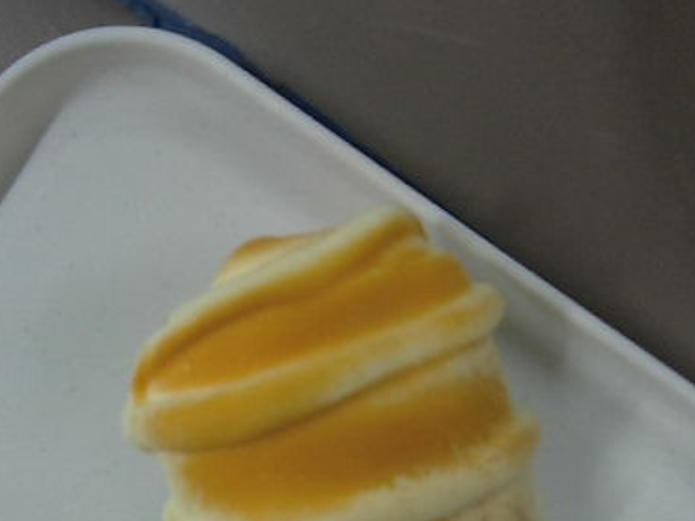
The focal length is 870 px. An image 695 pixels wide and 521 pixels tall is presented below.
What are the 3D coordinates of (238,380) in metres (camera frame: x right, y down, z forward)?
(-0.017, 0.018, 0.130)

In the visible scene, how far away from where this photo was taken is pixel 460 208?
0.179 meters

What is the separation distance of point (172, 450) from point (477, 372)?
0.049 m

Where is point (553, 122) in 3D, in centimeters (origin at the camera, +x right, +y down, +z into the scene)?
(4.1, -2.8, 17.9)

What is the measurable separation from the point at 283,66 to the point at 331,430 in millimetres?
81

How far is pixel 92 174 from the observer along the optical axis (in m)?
0.175

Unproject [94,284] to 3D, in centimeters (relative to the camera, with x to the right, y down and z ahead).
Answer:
(-5.2, 0.5, 17.7)

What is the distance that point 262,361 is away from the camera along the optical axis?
131 mm

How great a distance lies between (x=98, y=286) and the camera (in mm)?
177

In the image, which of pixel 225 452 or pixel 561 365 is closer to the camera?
pixel 225 452

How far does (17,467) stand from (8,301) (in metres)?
0.035

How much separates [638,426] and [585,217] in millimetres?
44

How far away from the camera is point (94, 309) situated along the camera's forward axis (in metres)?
0.177

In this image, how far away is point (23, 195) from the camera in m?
0.175

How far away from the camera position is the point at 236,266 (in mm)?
151

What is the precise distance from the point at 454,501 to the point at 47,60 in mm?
117

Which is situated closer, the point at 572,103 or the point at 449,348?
the point at 449,348

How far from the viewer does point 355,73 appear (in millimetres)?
178

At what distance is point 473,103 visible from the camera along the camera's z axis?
17.8 centimetres

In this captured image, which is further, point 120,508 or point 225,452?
point 120,508

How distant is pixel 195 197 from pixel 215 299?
0.139ft
